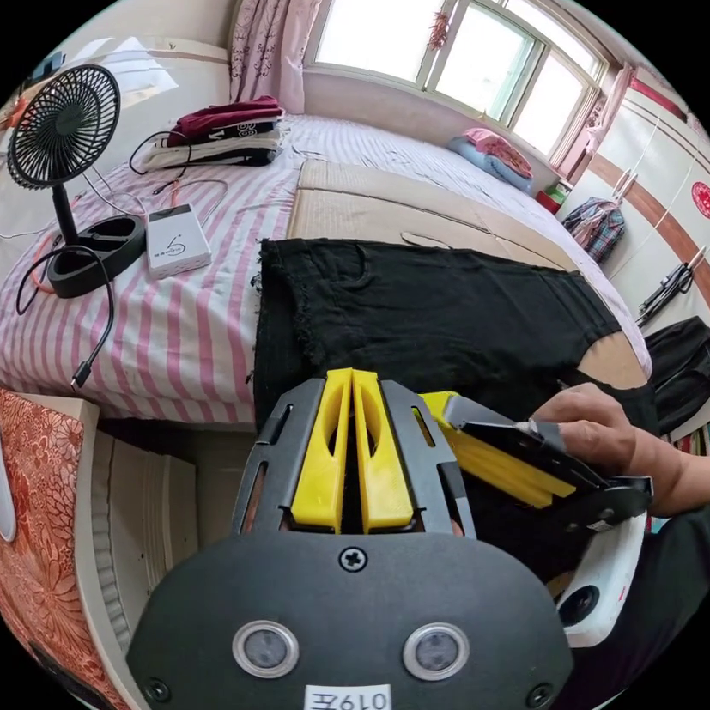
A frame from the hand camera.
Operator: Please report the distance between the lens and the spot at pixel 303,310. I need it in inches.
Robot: About 11.1 in
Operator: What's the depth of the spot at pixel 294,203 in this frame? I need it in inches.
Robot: About 19.7 in
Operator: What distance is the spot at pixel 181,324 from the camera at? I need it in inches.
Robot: About 10.8 in
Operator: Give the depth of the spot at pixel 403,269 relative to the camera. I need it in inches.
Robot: About 15.9 in
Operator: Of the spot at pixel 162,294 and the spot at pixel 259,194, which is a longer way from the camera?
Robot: The spot at pixel 259,194
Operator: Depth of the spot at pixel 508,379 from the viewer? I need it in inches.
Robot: About 11.9 in
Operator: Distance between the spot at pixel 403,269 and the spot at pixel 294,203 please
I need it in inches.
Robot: About 12.8 in
